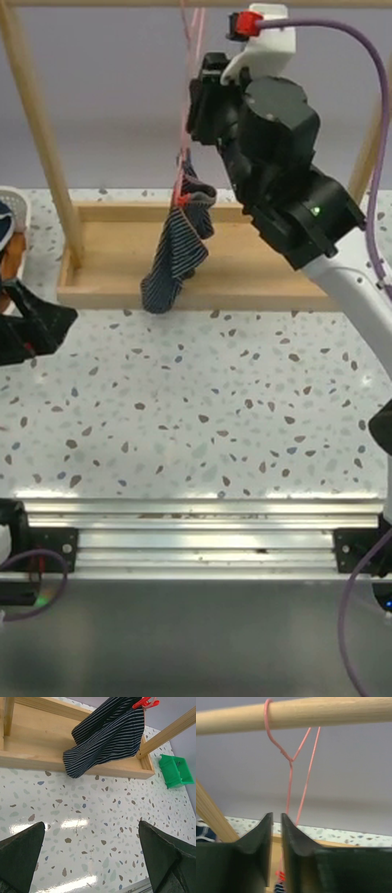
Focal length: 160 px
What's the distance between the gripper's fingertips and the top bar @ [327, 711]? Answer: 11.0cm
